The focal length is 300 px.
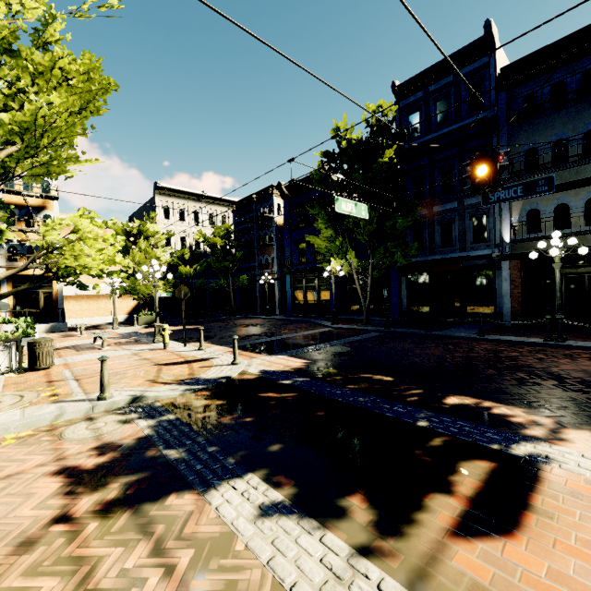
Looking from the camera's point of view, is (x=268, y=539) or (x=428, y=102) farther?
(x=428, y=102)

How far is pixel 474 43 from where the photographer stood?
14.7 m

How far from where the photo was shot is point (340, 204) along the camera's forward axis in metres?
9.18

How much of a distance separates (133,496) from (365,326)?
13722 mm

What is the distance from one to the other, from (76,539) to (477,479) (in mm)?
4034

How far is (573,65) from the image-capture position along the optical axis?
41.0 feet

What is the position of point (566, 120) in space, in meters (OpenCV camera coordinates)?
(11.67, -7.53, 12.72)

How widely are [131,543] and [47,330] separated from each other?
75.6ft

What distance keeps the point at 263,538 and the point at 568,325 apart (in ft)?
52.1

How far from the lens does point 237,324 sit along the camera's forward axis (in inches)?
824

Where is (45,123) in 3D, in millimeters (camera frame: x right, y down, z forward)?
(-4451, -3069, 5266)

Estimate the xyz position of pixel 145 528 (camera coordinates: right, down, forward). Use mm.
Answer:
(-1405, 2184, 2768)

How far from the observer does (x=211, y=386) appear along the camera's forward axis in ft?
22.6

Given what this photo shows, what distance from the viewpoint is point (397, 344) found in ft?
36.5

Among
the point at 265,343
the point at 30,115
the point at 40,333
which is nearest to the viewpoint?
the point at 30,115

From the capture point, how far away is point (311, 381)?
7.00m

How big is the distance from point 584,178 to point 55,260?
18475 millimetres

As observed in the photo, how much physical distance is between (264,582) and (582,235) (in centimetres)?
1675

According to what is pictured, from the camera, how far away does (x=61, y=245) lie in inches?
233

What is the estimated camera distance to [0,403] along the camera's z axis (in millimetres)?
5969

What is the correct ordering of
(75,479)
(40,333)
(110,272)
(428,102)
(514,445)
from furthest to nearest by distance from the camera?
(40,333), (428,102), (110,272), (514,445), (75,479)

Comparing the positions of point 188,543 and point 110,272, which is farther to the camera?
point 110,272

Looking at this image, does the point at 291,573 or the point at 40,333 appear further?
the point at 40,333
